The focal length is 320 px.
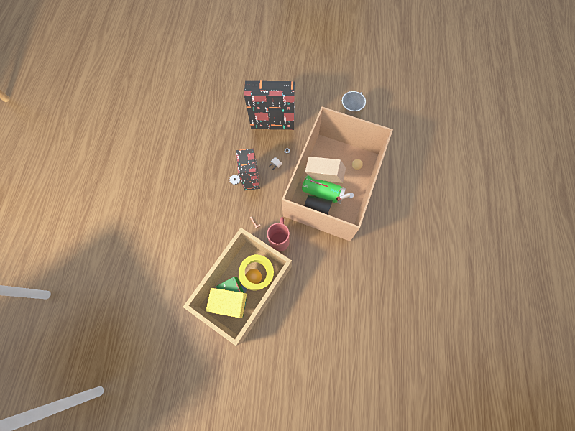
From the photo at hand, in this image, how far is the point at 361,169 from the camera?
4.028 feet

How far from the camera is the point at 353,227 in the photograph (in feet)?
3.256

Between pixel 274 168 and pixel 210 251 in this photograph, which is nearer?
pixel 210 251

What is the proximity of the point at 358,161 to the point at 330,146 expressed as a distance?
13.7 cm

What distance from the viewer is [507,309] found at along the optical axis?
1062 mm

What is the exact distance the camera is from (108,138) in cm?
129.0

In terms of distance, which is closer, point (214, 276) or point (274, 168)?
point (214, 276)

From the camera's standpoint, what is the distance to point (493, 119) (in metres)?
1.294

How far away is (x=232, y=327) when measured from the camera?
1052 millimetres

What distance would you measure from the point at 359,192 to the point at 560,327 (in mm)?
789

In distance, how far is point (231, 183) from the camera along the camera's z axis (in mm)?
1214

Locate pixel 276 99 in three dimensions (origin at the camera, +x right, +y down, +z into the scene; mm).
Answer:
(-39, -408, 1115)

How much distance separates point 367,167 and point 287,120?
0.361 metres

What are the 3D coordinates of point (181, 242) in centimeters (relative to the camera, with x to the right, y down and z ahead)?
(-38.4, 9.8, 114.9)

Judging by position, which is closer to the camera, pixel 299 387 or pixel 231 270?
pixel 299 387

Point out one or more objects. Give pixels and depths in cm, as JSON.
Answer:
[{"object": "sponge", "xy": [226, 302], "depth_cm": 98.3}, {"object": "box", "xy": [325, 169], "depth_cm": 104.3}, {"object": "mug", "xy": [279, 235], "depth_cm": 114.8}]

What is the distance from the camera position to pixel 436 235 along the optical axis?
1145 millimetres

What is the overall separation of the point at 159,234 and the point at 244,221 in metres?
0.315
